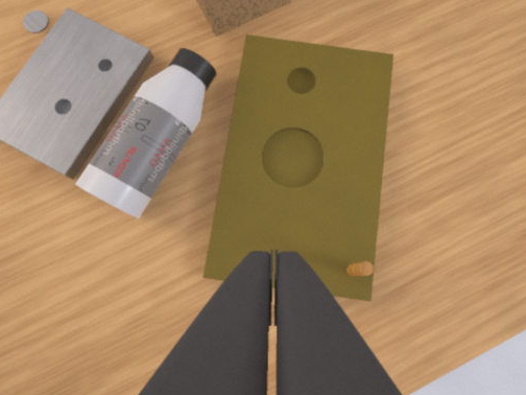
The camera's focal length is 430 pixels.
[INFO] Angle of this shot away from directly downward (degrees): 11
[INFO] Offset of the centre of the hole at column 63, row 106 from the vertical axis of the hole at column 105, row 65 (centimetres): 4.1
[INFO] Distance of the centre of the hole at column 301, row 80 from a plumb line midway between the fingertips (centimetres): 13.7
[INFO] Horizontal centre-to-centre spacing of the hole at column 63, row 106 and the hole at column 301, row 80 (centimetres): 16.8
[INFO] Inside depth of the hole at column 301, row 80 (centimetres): 0.7
